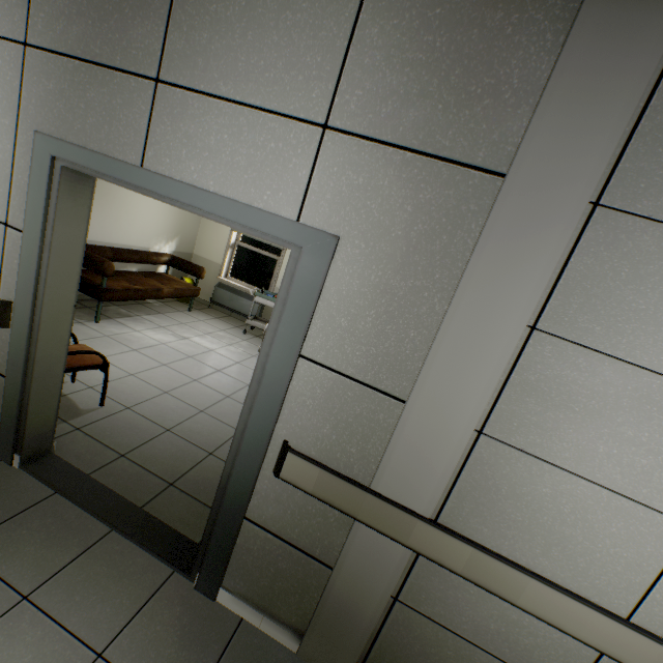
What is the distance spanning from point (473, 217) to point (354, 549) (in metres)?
1.64

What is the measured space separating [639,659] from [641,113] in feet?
6.80

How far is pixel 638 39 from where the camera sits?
1.09 metres

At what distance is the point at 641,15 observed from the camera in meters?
1.08

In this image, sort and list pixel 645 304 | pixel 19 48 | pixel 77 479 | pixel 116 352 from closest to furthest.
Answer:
1. pixel 645 304
2. pixel 19 48
3. pixel 77 479
4. pixel 116 352

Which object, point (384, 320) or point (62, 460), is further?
point (62, 460)

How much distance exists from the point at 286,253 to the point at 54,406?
5077 millimetres

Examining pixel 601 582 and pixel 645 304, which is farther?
pixel 601 582

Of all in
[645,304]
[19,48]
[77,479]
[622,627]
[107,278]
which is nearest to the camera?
[645,304]

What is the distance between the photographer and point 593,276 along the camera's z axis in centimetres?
123

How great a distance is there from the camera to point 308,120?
1452 mm

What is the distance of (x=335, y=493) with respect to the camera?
5.28ft

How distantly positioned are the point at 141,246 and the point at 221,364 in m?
3.02

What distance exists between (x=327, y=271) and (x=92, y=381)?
333 cm

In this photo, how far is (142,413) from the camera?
3307mm

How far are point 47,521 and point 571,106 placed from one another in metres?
3.39

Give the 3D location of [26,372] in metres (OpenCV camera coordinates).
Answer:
(-1.99, 0.27, 2.17)

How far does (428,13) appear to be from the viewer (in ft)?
4.17

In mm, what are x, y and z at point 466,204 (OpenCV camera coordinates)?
(540, -507, 1323)

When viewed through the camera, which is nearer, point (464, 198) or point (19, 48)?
point (464, 198)

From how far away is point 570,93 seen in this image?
1.16 m

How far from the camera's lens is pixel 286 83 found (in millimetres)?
1456

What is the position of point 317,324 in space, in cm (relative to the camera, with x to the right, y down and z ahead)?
(-7, -3, 157)
